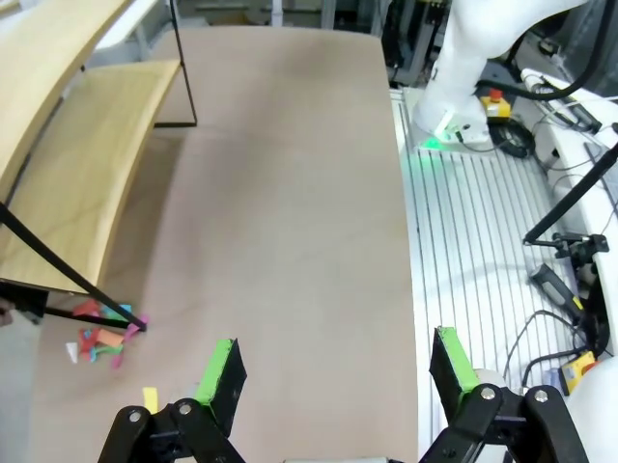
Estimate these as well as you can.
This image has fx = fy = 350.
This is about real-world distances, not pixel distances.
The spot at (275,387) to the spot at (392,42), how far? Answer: 220.4 centimeters.
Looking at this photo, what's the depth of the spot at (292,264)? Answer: 52.7 centimeters.
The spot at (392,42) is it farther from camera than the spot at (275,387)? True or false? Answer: True.
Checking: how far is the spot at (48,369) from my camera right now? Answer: 40.8 centimeters.
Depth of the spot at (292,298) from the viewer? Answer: 50.3 centimeters.
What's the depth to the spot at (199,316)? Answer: 47.9 centimeters.
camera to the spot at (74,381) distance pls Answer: 40.9 centimeters.
